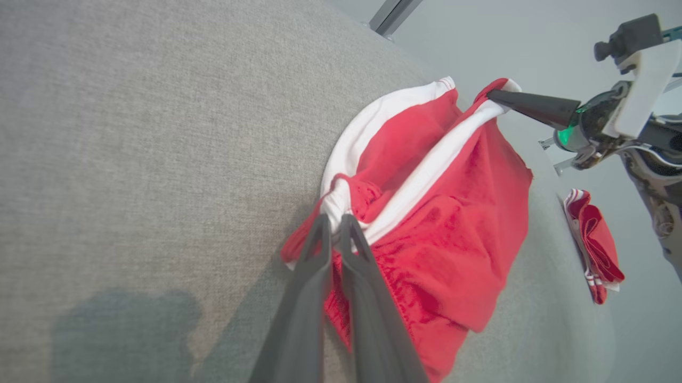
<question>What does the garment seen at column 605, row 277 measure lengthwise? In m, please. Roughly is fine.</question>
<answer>0.16 meters</answer>
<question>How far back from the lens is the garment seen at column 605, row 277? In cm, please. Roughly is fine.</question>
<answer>38 centimeters</answer>
